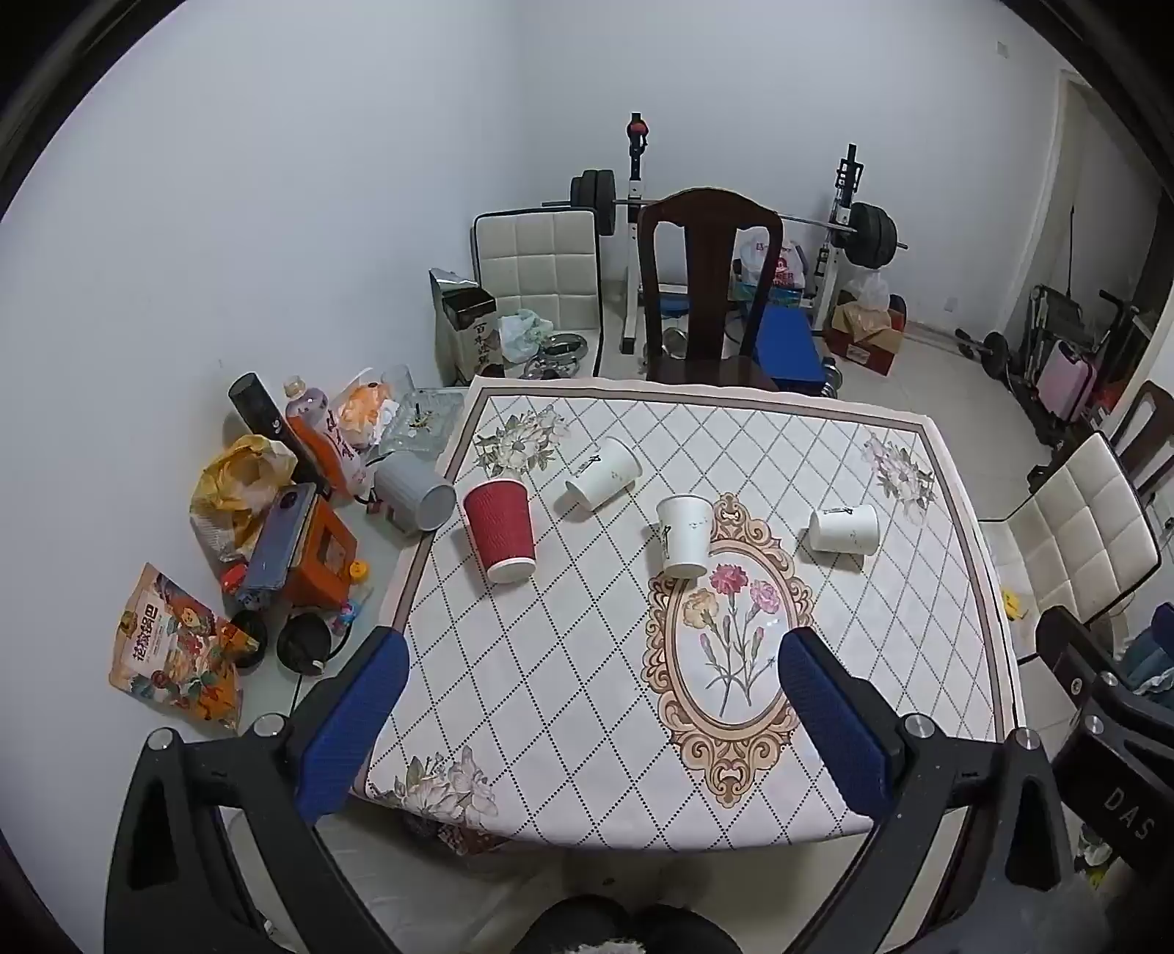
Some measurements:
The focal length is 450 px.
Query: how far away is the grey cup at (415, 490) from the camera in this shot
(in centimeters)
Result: 55.9
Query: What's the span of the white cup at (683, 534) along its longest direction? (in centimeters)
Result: 10.1
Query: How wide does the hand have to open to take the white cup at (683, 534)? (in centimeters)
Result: 6.0
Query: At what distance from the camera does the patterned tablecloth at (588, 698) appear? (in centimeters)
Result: 46.2
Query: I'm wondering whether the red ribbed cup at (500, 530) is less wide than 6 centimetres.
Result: no
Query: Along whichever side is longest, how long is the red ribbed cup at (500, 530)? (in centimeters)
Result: 12.9
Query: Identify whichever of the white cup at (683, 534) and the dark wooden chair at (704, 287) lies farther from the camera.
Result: dark wooden chair
